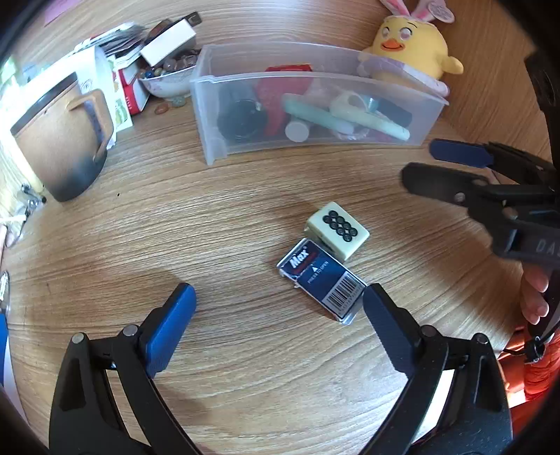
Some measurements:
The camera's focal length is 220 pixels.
(1) Would the spot at pixel column 327, row 276 be farther from the viewpoint than the spot at pixel column 330, row 130?
Solution: no
(2) Camera distance of the spot at pixel column 118, row 140?
Solution: roughly 20cm
(3) What's the straight distance from the spot at pixel column 264, row 306 over to the spot at pixel column 330, row 130?
Solution: roughly 16cm
(4) depth of the spot at pixel column 264, row 306
Solution: roughly 12cm
(5) Quick one: depth of the spot at pixel column 376, row 104?
Solution: roughly 16cm
